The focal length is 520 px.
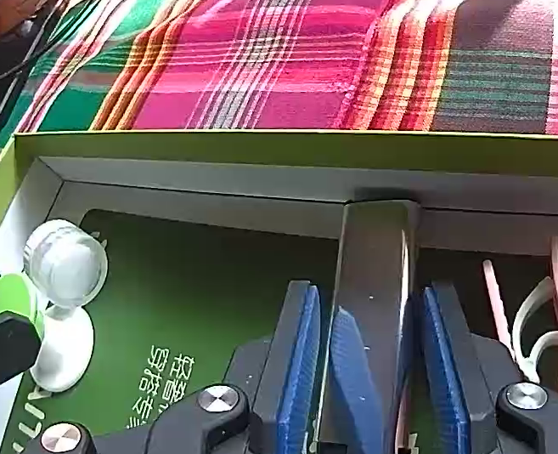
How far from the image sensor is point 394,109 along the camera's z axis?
168mm

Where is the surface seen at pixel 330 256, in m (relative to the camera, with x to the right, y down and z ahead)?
(0.015, 0.008, 0.150)

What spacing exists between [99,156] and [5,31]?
8.43 inches

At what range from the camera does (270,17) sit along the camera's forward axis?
213 mm

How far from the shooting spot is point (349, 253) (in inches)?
5.40

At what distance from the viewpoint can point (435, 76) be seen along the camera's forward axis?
16.7cm

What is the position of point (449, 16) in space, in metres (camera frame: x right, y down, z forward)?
(0.062, -0.078, 0.175)

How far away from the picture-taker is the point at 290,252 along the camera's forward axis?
157 mm

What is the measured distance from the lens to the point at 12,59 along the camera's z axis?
299 millimetres

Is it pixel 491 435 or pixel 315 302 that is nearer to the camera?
pixel 491 435

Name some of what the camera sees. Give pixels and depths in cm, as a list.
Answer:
- shallow box [301, 154]: 13.8 cm
- dark metal bar [375, 286]: 13.0 cm

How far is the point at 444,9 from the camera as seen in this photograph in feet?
0.584

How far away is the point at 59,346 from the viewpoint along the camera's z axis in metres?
0.171

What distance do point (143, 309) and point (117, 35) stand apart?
17.3cm

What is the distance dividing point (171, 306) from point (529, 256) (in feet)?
0.359

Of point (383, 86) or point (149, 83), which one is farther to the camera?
point (149, 83)

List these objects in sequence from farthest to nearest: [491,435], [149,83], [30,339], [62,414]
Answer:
[149,83], [62,414], [30,339], [491,435]
